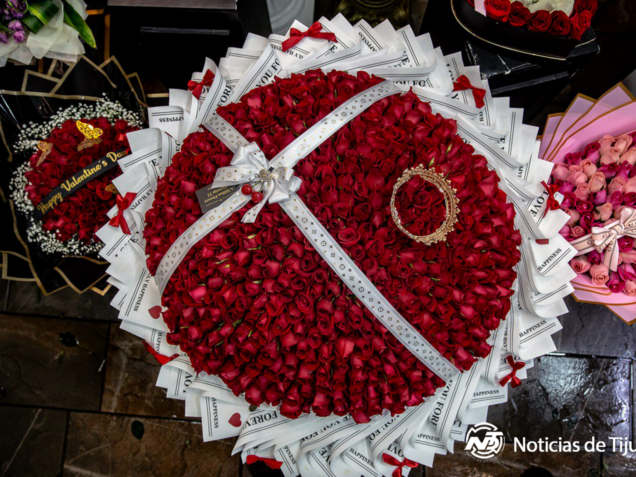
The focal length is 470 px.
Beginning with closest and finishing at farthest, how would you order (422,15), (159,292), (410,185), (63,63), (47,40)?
1. (410,185)
2. (159,292)
3. (47,40)
4. (63,63)
5. (422,15)

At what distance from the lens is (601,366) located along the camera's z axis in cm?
257

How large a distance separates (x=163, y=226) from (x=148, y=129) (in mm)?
395

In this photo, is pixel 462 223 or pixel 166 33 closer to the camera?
pixel 462 223

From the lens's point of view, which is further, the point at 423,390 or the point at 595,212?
the point at 595,212

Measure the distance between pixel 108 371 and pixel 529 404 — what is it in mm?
2334

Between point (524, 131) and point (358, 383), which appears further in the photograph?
point (524, 131)

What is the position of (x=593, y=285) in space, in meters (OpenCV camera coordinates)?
(1.09, 0.19, 1.82)

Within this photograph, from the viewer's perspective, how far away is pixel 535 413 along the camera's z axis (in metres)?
2.55

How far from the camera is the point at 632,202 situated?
1.79 meters

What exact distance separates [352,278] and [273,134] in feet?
1.61

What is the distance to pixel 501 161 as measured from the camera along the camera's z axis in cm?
158

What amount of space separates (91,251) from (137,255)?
0.62 m

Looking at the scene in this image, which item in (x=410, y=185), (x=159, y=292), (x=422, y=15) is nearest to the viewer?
(x=410, y=185)

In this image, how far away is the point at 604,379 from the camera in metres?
2.56

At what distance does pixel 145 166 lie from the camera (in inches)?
65.5

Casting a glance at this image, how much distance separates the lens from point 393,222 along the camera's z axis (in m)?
1.28

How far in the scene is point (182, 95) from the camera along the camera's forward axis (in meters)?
1.67

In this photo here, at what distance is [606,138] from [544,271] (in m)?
0.75

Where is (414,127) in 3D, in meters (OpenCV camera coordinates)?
(0.28, -0.33, 1.37)

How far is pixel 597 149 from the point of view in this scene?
189 cm

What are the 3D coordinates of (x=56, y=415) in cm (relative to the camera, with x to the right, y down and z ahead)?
(-145, 98, 263)

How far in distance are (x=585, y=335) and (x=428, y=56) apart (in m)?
1.87
